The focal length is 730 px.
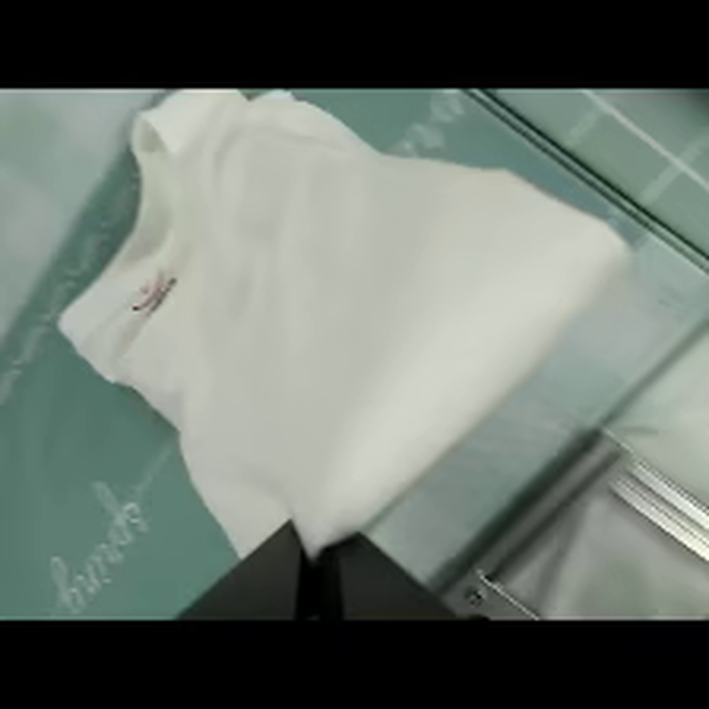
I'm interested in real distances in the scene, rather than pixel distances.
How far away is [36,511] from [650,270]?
1.322ft

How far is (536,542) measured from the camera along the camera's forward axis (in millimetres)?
408

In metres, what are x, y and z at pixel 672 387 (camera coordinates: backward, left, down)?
(-0.388, -0.195, -0.004)

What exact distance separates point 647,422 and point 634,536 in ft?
0.205

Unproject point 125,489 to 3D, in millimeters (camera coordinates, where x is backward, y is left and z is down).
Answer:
(-467, 117, 61)

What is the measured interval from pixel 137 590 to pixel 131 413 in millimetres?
116

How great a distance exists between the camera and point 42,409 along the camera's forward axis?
1.570 feet

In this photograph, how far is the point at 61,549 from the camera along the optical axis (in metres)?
0.484

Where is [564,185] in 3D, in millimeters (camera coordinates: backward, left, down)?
(-389, -138, -112)

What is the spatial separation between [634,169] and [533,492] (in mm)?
180

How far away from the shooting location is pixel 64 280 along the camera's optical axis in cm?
46.6

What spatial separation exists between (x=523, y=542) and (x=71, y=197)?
0.346 m

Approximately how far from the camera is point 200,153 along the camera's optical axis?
419 millimetres

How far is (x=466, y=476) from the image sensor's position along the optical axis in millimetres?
415

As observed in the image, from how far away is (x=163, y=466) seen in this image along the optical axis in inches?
17.99

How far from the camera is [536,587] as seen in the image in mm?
409

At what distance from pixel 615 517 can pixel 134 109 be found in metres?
0.369

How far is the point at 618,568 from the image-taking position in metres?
0.399
